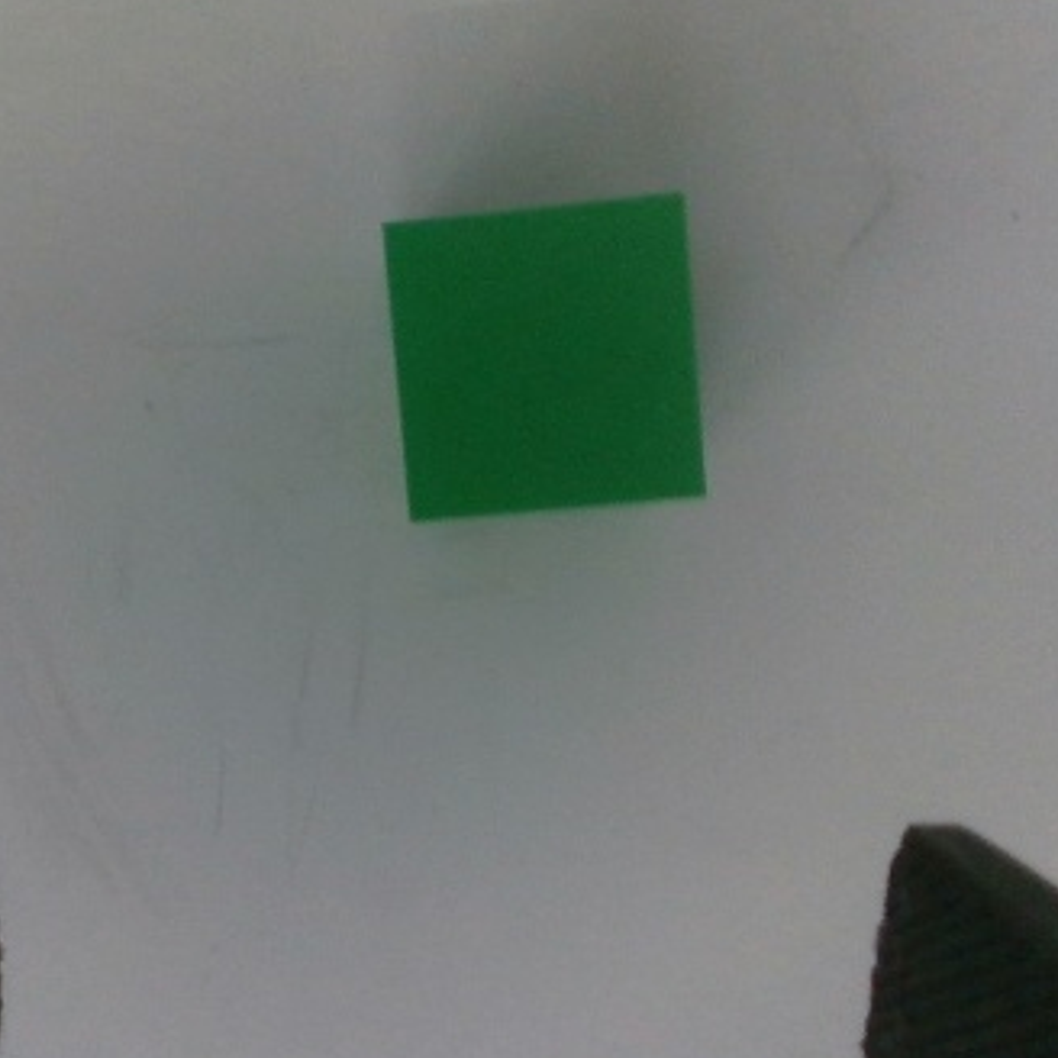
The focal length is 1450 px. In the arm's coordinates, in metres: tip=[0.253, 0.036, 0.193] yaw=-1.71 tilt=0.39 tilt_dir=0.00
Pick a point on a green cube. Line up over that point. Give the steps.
Green cube: pixel (537, 295)
Spot straight below the gripper: (437, 743)
Gap right in the picture ≈ 0.017 m
Gap up in the picture ≈ 0.076 m
Picture right, in the arm's axes = (cos(yaw), sin(yaw)) = (cos(-1.71), sin(-1.71)) = (-0.139, -0.990)
Picture up, in the arm's axes = (-sin(yaw), cos(yaw)) = (0.990, -0.139)
Move = gap right × picture right + gap up × picture up = 0.017 × (-0.139, -0.990) + 0.076 × (0.990, -0.139) = (0.073, -0.027) m
New position = tip + move = (0.253, 0.036) + (0.073, -0.027) = (0.326, 0.009) m
Length of the move = √(0.073² + (-0.027)²) = 0.078 m
Lined up to begin with (within 0.02 m)? 0.078 ≥ 0.02, so no
